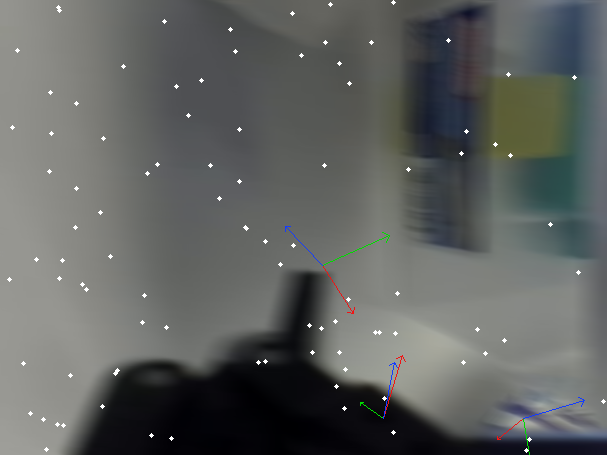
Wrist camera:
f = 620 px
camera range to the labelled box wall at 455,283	23 cm.
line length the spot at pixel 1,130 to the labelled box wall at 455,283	16 cm.
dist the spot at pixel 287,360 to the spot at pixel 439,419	18 cm.
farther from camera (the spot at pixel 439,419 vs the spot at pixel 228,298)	The spot at pixel 439,419.
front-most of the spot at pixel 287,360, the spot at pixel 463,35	The spot at pixel 287,360.
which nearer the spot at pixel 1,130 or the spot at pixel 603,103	The spot at pixel 603,103.
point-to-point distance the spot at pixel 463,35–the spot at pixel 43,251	16 cm.
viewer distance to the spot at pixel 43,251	18 cm.
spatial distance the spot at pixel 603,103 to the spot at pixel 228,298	13 cm.
